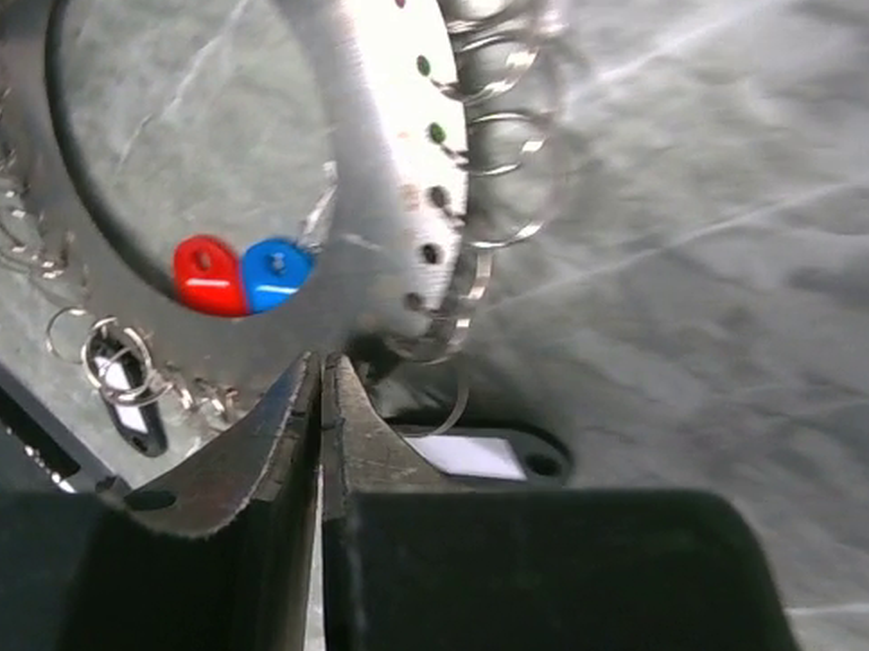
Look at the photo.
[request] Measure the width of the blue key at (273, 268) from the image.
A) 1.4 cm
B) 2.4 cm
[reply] A) 1.4 cm
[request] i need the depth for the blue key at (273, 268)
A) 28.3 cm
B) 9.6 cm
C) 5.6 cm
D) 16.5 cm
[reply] D) 16.5 cm
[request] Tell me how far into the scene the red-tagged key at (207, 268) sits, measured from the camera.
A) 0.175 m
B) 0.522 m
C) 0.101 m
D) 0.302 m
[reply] A) 0.175 m
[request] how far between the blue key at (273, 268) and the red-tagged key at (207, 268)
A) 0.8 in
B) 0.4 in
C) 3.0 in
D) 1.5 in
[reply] A) 0.8 in
